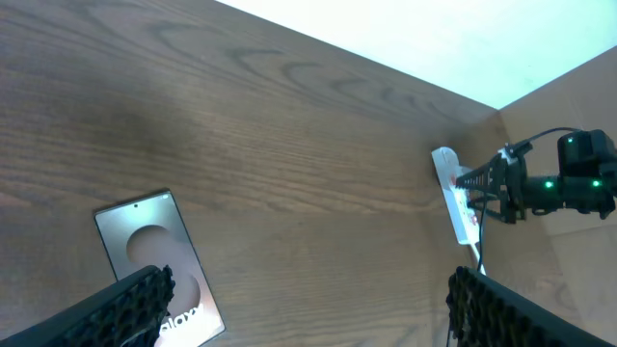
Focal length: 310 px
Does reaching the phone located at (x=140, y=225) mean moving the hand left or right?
left
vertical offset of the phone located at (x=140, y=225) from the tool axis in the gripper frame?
down 11.5 centimeters
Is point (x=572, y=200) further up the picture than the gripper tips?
yes
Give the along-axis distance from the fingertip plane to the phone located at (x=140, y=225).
19.2 centimeters
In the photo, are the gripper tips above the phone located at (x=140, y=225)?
no
